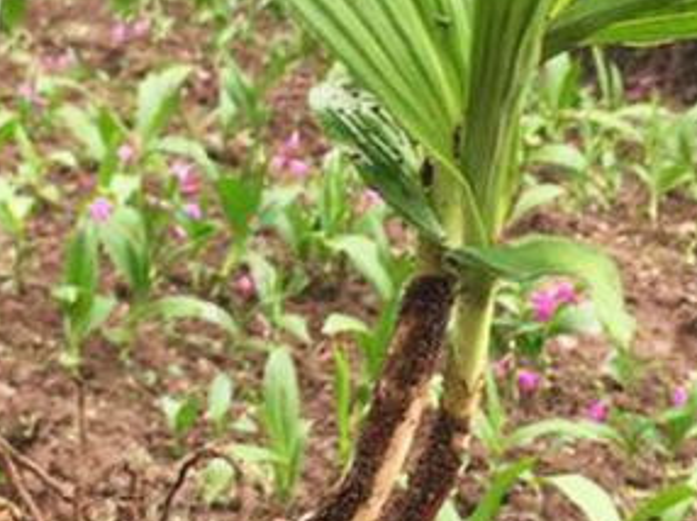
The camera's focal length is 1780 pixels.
Input: How much distance separates the camera from the broad green leaf at column 561, row 264? Use a full sentence.
Output: The camera sees the broad green leaf at column 561, row 264 at a depth of 24.4 inches.
